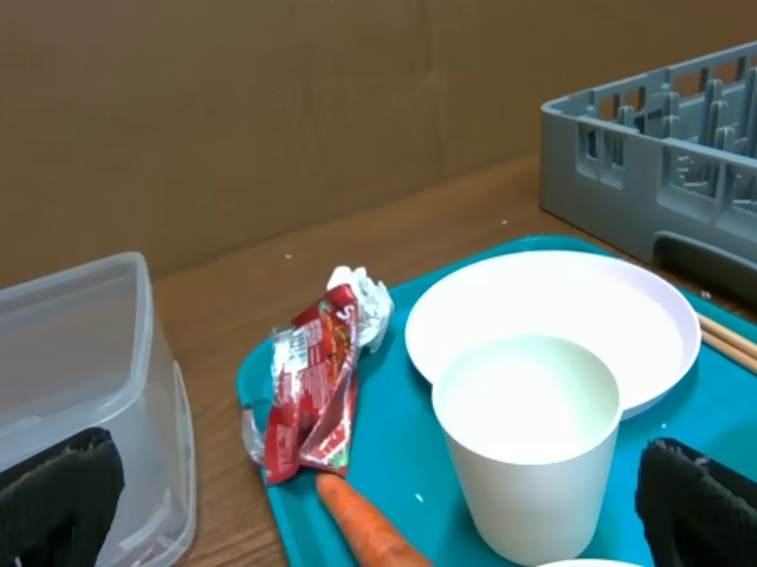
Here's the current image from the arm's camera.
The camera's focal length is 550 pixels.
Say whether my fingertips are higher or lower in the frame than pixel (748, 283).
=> lower
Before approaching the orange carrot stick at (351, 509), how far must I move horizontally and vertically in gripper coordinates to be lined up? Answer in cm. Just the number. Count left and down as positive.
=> +1.4, +15.9
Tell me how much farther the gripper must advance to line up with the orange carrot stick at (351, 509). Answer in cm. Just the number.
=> 12.2
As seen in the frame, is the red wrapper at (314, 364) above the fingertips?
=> yes
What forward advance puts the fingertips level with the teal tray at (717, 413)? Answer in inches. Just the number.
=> 6.5
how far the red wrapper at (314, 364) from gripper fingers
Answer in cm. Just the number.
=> 27.7
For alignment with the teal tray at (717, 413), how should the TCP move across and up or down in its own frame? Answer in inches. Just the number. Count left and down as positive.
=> -7.4, +5.3
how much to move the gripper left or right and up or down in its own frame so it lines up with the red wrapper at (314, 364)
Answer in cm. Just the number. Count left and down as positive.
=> +4.4, +14.9
